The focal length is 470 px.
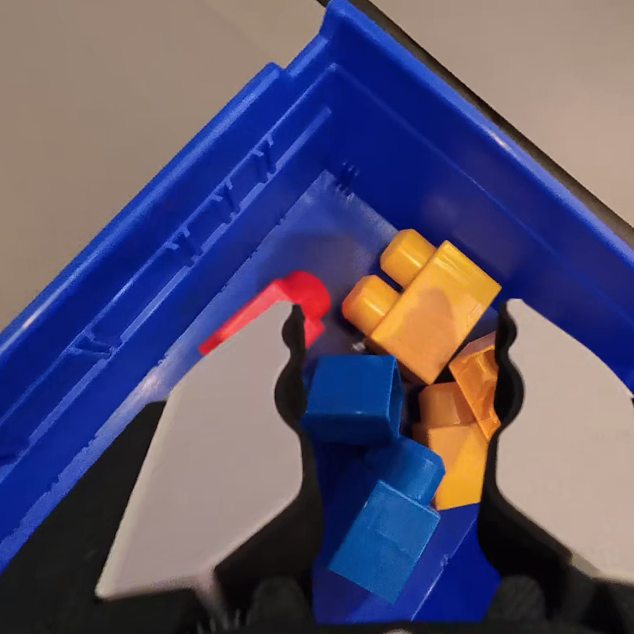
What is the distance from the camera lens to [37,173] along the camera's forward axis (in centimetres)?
25.7

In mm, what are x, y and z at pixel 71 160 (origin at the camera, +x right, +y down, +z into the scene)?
(-113, -75, 258)

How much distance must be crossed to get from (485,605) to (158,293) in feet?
0.64

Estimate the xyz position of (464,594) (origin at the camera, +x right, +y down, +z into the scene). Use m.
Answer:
(0.073, 0.136, 0.216)

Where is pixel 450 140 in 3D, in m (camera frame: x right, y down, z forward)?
(0.054, -0.069, 0.180)

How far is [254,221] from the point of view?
0.750 ft

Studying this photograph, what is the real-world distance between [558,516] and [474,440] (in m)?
0.16

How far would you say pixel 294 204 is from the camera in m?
0.26

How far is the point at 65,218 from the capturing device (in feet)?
0.84

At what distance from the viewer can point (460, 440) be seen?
0.22 metres

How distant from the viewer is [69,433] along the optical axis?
8.49 inches

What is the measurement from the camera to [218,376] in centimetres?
10.3

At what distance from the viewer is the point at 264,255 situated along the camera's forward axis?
0.840ft

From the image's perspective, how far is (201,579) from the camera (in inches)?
2.55
